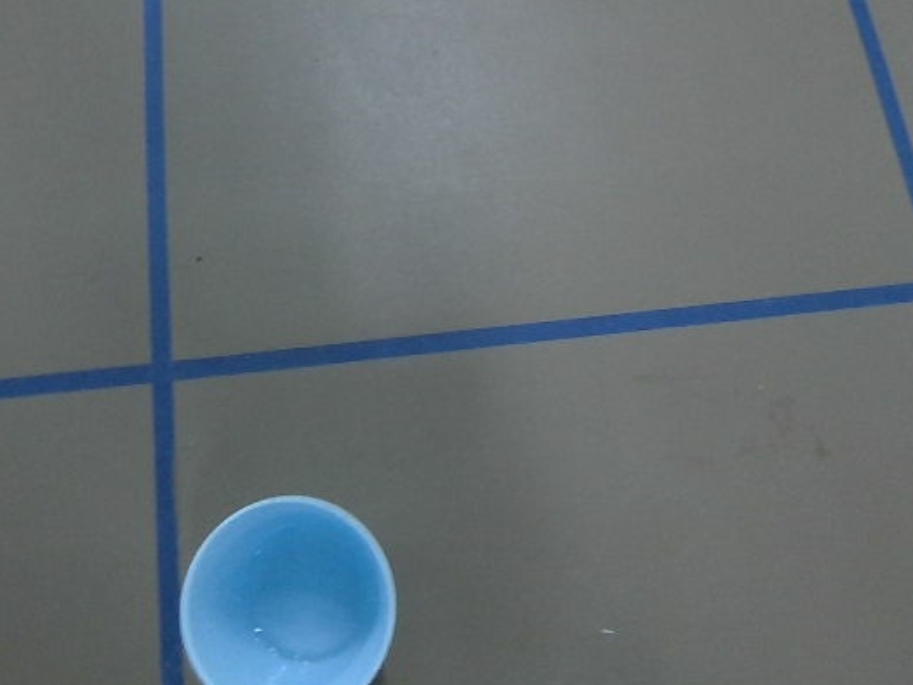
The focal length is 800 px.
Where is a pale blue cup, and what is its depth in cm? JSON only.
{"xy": [289, 590], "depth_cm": 35.6}
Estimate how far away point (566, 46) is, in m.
0.447
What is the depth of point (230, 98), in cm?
43.2
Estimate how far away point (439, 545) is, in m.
0.364
